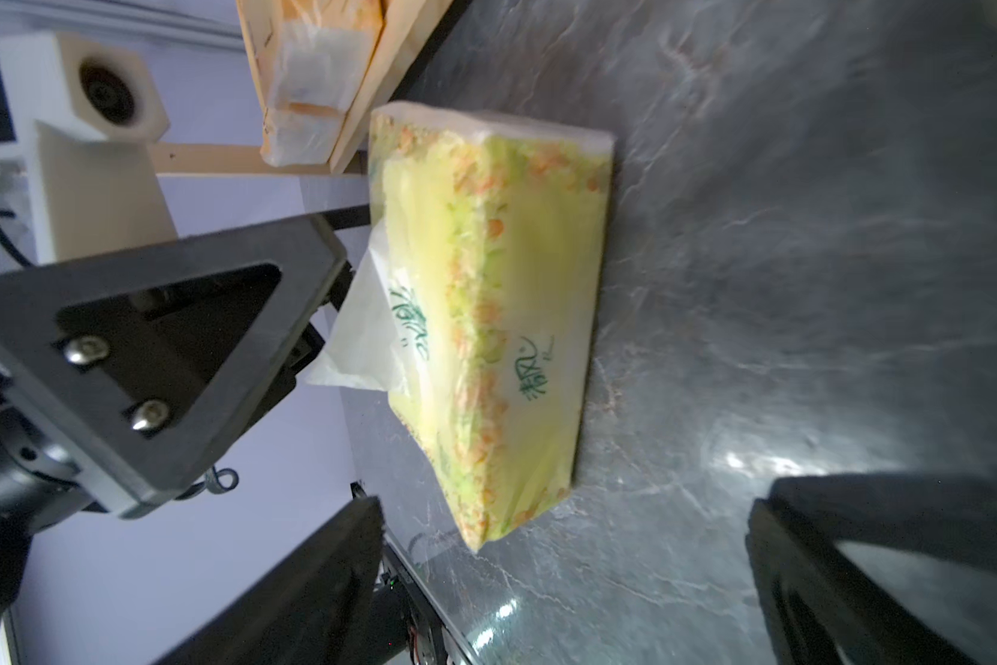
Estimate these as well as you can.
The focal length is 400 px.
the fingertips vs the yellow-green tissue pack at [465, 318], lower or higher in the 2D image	Lower.
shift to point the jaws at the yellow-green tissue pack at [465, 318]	Left: 1.2 inches; up: 1.4 inches.
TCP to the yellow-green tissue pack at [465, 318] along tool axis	1.2 inches.
